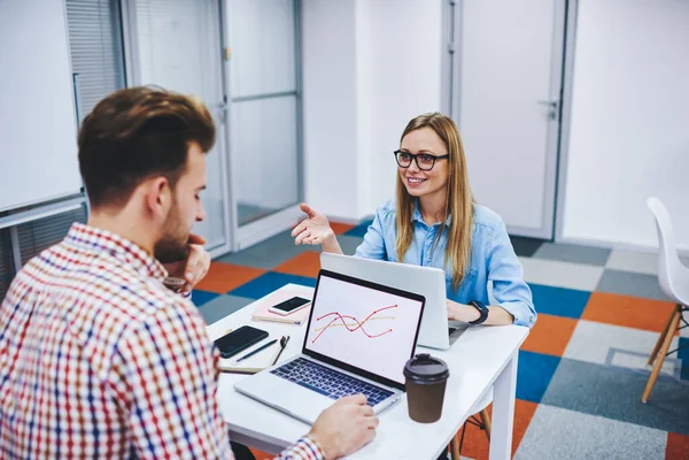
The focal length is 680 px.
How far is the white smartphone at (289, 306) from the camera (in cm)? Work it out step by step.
Edges: (272, 312), (307, 298)
Physical span parallel to the image plane ≈ 11.6 cm
Span in pixels = √((307 - 272)² + (312 - 298)²) = 38 px
Depth = focal length × physical span / span in pixels = 680 × 11.6 / 38 = 207.6 cm
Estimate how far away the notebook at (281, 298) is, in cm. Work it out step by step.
Edges: (252, 314), (307, 318)
Physical span parallel to the image plane ≈ 16.8 cm
Span in pixels = √((307 - 252)² + (318 - 314)²) = 55 px
Depth = focal length × physical span / span in pixels = 680 × 16.8 / 55 = 207.7 cm
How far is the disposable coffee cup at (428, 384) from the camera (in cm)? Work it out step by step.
Edges: (426, 353), (426, 423)
Physical span parallel to the image plane ≈ 14.8 cm
Span in pixels = 423 - 353 = 70 px
Depth = focal length × physical span / span in pixels = 680 × 14.8 / 70 = 143.8 cm
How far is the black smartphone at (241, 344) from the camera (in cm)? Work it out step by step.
Edges: (220, 356), (267, 332)
Physical span parallel to the image plane ≈ 14.7 cm
Span in pixels = √((267 - 220)² + (356 - 332)²) = 53 px
Depth = focal length × physical span / span in pixels = 680 × 14.7 / 53 = 188.6 cm
